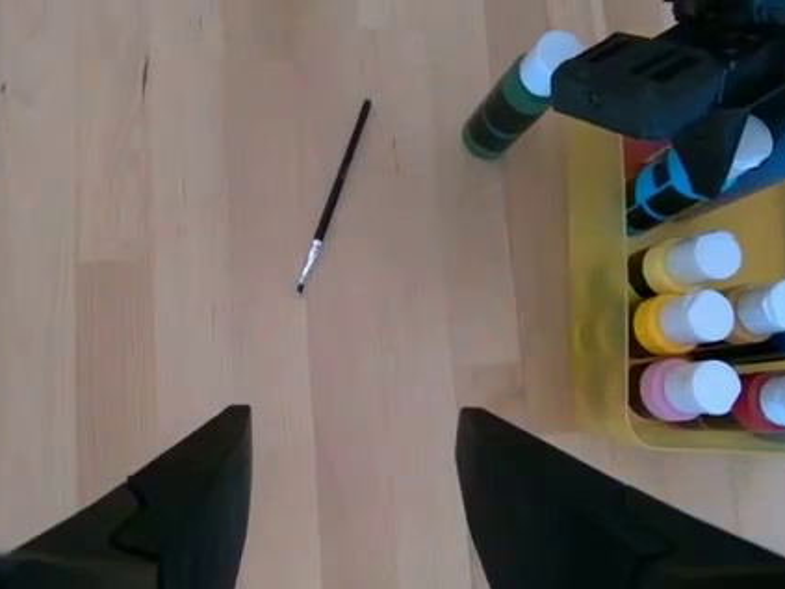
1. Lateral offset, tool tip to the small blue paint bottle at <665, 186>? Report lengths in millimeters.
198mm to the right.
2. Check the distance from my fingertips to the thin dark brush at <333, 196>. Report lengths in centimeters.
30.3cm.
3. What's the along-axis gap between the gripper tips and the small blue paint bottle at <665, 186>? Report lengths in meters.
0.261m.
